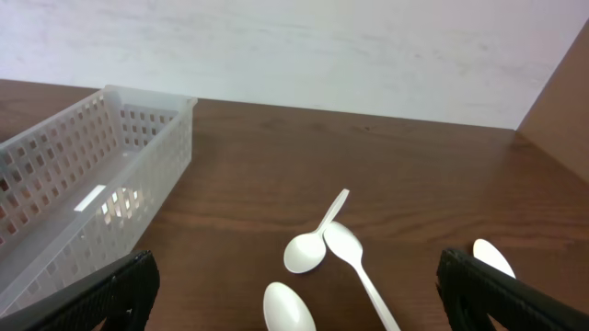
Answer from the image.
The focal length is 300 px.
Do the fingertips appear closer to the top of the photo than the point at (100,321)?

Yes

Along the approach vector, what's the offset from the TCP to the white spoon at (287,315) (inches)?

3.9

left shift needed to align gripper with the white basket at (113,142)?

Yes

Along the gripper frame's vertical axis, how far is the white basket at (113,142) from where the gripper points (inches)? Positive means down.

2.8

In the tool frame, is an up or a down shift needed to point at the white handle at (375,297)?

down

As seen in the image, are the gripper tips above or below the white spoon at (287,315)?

Above

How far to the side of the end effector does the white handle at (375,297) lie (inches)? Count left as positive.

-3.0

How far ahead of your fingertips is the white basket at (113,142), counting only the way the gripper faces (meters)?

0.307

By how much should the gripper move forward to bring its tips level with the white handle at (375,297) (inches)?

5.0

